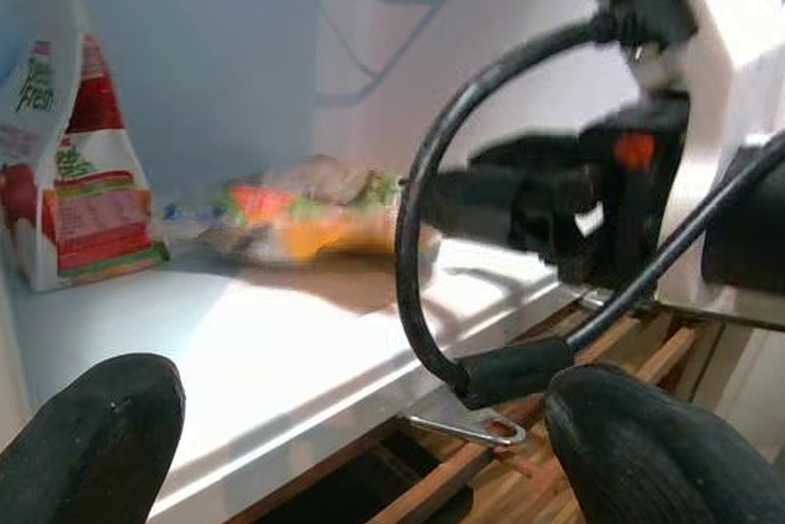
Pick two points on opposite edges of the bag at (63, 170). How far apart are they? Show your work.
True size ≈ 10.5 cm
Endpoints: (27, 51), (95, 277)
Size in the image = √((95 − 27)² + (277 − 51)²) = 236 px
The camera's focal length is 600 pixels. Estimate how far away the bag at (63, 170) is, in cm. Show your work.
Depth = focal length × true size / size in the image = 600 × 10.5 / 236 = 26.7 cm
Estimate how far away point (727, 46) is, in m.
0.14
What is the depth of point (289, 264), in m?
0.29
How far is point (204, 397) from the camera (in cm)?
21.3
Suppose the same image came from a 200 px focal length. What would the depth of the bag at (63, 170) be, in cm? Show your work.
Depth = focal length × true size / size in the image = 200 × 10.5 / 236 = 8.9 cm
